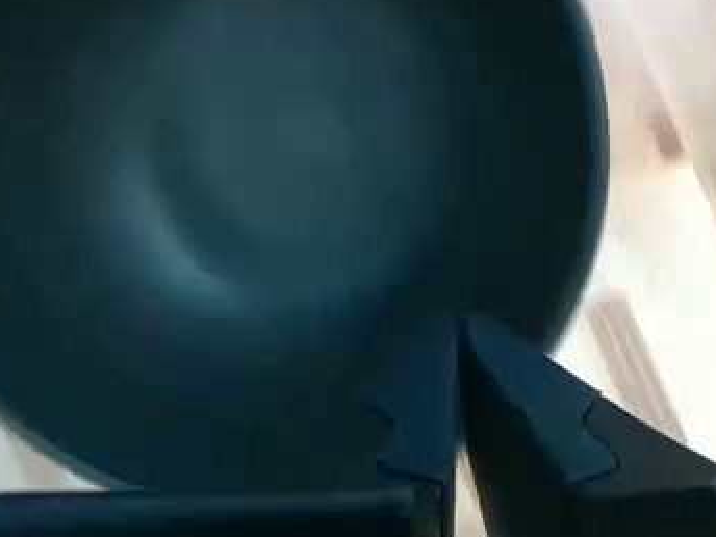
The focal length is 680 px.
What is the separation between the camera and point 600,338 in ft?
0.94

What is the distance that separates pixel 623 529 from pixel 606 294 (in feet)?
0.81

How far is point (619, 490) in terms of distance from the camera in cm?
5.8

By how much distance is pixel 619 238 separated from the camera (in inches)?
10.88

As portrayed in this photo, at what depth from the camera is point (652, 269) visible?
27.5 centimetres

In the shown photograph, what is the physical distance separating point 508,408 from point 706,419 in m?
0.24

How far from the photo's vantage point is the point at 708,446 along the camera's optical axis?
281 millimetres

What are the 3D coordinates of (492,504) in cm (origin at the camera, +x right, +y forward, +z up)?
(1.7, 8.8, -3.0)

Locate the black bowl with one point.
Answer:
(234, 144)

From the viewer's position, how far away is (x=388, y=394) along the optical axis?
7.7cm

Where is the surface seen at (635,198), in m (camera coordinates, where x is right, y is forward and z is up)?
(0.115, 0.271, 0.029)

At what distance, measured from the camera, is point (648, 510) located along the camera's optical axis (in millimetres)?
49

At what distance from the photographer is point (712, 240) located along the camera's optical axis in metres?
0.27
